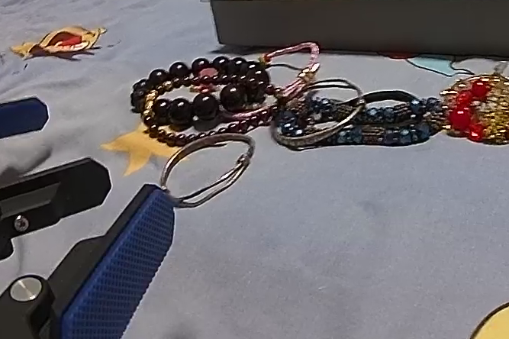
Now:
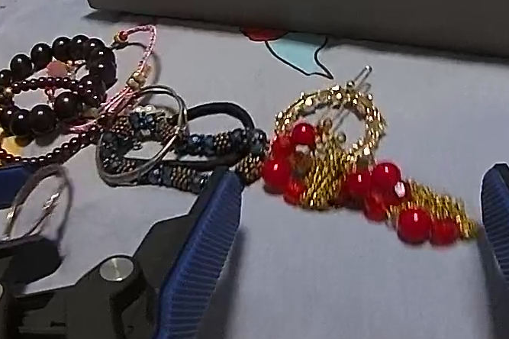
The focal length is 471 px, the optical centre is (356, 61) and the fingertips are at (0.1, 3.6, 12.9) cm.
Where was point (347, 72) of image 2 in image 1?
[485, 69]
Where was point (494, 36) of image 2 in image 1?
out of view
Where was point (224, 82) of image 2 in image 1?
[380, 82]
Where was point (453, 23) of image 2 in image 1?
out of view
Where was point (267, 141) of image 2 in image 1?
[442, 104]
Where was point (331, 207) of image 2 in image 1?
[505, 140]
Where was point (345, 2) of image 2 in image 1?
[474, 21]
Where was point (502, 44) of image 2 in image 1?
out of view
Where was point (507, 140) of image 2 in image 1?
out of view
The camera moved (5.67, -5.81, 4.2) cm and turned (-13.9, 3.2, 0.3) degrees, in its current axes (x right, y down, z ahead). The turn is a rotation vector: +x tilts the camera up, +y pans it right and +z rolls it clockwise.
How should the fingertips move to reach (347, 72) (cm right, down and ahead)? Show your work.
Same point in image 1: (485, 69)
Lens distortion: small
Without the rotation = (485, 69) rotated by (13.9, -3.2, -0.3) degrees = (460, -47)
Disparity in y = -47 - 72 = -119 px
Pixels from centre = -47 - 61 = -108 px
Depth = (focal length · move down - pixels from centre · move ahead) / disparity = (471 · (-5.81) - (-108) · 4.2) / (-119) = (-2736.51 - (-453.6)) / (-119) = -2282.91 / (-119) = 19.2 cm
Right of the camera = (x - centre x) · depth / focal length = (347 - 356) · 19.2 / 471 = -0.4 cm
Down from the camera = (y - centre y) · depth / focal length = (72 - 61) · 19.2 / 471 = 0.4 cm
Offset = (right, down, depth) - fingertips = (-0.4, 0.4, 19.2) - (0.1, 3.6, 12.9) = (-0.5, -3.2, 6.3) cm
Is that point where the fingertips would close? no
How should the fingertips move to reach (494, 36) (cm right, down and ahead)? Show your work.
Same point in image 1: out of view, so can't triangulate
Depth by eye ≈ 18.9 cm
Right of the camera ≈ 5.7 cm
Down from the camera ≈ -1.0 cm
Offset = (right, down, depth) - fingertips = (5.7, -1.0, 18.9) - (0.1, 3.6, 12.9) = (5.6, -4.6, 6.0) cm
Is that point where the fingertips would close? no
